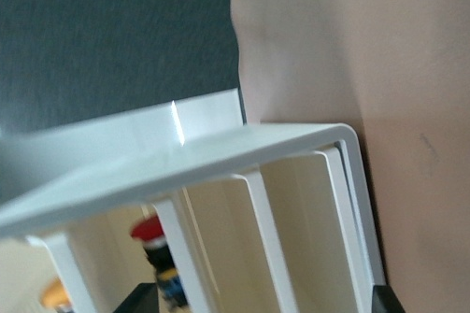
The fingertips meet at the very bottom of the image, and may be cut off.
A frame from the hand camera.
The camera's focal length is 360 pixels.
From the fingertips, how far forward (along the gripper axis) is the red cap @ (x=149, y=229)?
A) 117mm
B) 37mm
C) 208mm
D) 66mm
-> A
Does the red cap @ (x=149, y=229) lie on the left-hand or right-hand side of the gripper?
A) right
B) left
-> B
